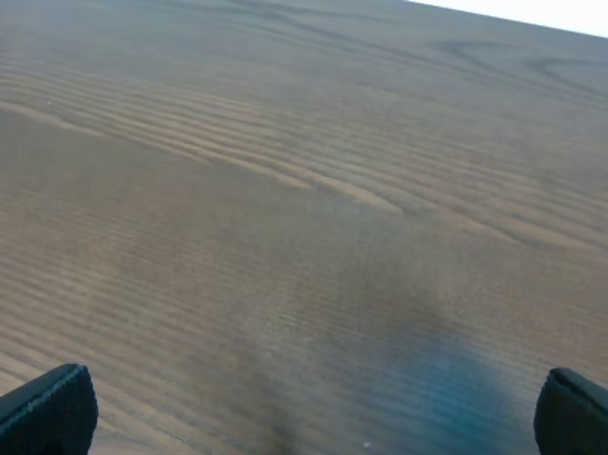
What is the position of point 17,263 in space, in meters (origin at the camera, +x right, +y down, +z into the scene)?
(-0.163, 0.020, 0.276)

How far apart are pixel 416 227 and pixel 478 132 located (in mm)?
127

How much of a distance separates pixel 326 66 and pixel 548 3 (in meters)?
0.279

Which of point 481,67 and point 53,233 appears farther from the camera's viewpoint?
point 481,67

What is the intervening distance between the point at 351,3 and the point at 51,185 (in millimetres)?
384

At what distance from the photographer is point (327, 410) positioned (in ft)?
0.745

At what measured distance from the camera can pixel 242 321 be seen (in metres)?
0.258

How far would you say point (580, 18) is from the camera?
0.522 metres

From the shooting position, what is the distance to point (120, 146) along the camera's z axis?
35.0 centimetres

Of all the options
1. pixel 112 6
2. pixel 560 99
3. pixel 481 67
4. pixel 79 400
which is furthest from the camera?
pixel 112 6

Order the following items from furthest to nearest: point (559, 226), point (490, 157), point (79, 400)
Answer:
point (490, 157), point (559, 226), point (79, 400)

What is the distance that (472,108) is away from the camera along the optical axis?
40.6 cm

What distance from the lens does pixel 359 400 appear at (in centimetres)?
23.1

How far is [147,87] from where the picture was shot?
1.330 feet

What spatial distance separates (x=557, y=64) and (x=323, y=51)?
231 millimetres

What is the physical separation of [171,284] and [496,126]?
0.930 ft

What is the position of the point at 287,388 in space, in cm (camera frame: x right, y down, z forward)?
(-0.8, 7.7, 23.4)

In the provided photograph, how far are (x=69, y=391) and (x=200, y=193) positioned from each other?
0.241 m

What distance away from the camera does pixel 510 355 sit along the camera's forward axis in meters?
0.251

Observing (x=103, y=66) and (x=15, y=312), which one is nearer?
(x=15, y=312)

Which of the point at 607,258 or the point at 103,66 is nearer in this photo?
the point at 607,258

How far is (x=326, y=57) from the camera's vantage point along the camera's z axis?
0.454 m

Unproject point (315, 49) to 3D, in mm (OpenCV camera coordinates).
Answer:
(12, -171, 462)
